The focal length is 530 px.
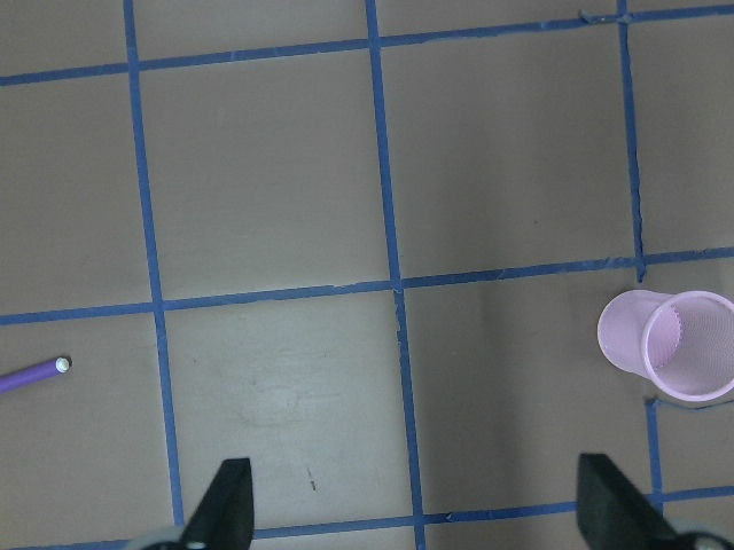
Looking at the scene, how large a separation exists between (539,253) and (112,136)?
0.438 m

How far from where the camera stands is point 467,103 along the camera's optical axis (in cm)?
52.3

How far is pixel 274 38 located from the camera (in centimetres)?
52.3

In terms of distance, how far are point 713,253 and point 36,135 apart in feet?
2.237

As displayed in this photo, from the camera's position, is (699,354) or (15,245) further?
(15,245)

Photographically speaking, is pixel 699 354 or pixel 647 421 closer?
pixel 699 354

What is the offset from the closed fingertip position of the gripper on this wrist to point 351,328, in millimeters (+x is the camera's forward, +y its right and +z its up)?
(369, -31, 6)

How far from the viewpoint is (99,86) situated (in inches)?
20.73

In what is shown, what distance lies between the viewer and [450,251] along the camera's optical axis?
1.728ft

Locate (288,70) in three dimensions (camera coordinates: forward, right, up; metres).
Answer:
(0.524, -0.080, 0.204)

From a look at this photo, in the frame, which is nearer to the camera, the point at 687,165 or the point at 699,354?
the point at 699,354

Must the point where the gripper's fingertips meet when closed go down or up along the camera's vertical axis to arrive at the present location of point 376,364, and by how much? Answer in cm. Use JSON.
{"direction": "down", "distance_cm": 3.0}

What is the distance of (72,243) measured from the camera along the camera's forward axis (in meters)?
0.531

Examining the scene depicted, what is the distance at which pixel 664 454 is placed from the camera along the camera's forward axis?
0.528 metres

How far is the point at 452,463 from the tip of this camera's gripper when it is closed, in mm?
399

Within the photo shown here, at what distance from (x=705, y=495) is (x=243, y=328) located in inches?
19.34

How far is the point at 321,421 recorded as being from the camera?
1.746ft

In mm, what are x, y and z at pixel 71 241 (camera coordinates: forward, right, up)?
(531, -298, 36)

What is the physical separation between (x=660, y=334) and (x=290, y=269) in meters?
0.369

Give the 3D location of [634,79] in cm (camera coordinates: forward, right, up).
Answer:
(52.1, 26.0, 19.4)

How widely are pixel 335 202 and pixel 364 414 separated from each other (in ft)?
0.700

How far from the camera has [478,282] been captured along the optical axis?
0.527m

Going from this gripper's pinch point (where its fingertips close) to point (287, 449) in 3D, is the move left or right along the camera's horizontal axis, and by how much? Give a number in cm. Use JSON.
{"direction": "left", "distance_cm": 9.5}

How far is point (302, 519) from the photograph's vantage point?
21.05 inches

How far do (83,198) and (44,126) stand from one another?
82mm
